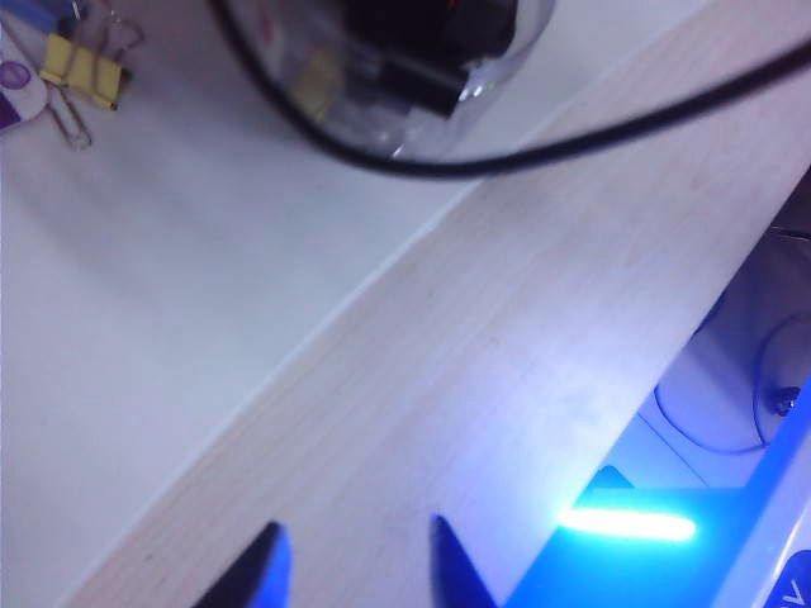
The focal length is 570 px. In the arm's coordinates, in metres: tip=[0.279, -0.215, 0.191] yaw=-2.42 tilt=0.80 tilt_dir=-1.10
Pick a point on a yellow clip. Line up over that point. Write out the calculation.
Yellow clip: at (83, 70)
Going straight down, the gripper lands at: (296, 484)
Gap right in the image ≈ -0.089 m
Gap up in the image ≈ 0.142 m
Image right, in the arm's axes = (cos(yaw), sin(yaw)) = (cos(-2.42), sin(-2.42)) = (-0.751, -0.661)
Image up, in the arm's axes = (-sin(yaw), cos(yaw)) = (0.661, -0.751)
Move = gap right × image right + gap up × image up = -0.089 × (-0.751, -0.661) + 0.142 × (0.661, -0.751) = (0.161, -0.048) m
Goal = tip + move = (0.279, -0.215) + (0.161, -0.048) = (0.440, -0.263) m
Length of the move = √(0.161² + (-0.048)²) = 0.168 m
Lined up to begin with (within 0.02 m)? 0.168 ≥ 0.02, so no
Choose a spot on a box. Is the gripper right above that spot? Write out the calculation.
Box: at (382, 76)
Going straight down, the gripper lands at: (296, 484)
Gap right in the image ≈ -0.001 m
Gap up in the image ≈ 0.084 m
Image right, in the arm's axes = (cos(yaw), sin(yaw)) = (cos(-2.42), sin(-2.42)) = (-0.751, -0.661)
Image up, in the arm's axes = (-sin(yaw), cos(yaw)) = (0.661, -0.751)
Move = gap right × image right + gap up × image up = -0.001 × (-0.751, -0.661) + 0.084 × (0.661, -0.751) = (0.056, -0.062) m
Goal = tip + move = (0.279, -0.215) + (0.056, -0.062) = (0.335, -0.277) m
Length of the move = √(0.056² + (-0.062)²) = 0.084 m
Lined up (within 0.02 m)? 0.084 ≥ 0.02, so no
